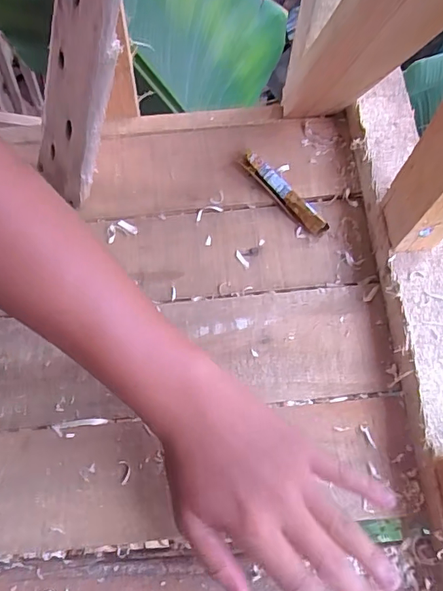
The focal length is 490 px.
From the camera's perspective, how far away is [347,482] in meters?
0.30

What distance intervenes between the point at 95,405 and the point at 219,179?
0.738ft

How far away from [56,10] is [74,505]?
0.33m

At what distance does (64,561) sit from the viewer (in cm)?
34.4

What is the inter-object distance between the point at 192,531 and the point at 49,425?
0.504 ft

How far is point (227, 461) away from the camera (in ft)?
0.91

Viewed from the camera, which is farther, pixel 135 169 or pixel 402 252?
pixel 135 169

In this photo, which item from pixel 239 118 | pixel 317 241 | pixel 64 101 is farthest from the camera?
pixel 239 118

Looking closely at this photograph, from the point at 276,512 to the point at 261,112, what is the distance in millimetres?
363

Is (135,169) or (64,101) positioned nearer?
(64,101)

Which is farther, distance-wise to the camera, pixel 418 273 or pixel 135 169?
pixel 135 169

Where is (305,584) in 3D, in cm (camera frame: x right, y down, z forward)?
(4.6, 15.9, 26.7)

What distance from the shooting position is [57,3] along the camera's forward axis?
0.29 metres

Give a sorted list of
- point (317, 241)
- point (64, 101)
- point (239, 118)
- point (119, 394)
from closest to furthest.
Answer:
point (119, 394)
point (64, 101)
point (317, 241)
point (239, 118)

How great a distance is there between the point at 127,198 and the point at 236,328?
155 millimetres

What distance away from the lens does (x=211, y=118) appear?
46.6 centimetres

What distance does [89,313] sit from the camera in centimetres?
26.2

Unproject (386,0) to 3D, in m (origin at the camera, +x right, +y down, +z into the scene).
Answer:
(0.085, -0.153, 0.253)

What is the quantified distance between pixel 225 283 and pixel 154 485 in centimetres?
16.9

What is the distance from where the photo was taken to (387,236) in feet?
1.25

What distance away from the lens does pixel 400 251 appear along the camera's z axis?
37.6 cm

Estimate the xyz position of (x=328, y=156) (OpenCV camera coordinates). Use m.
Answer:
(0.098, -0.128, 0.449)

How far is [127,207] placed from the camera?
436mm
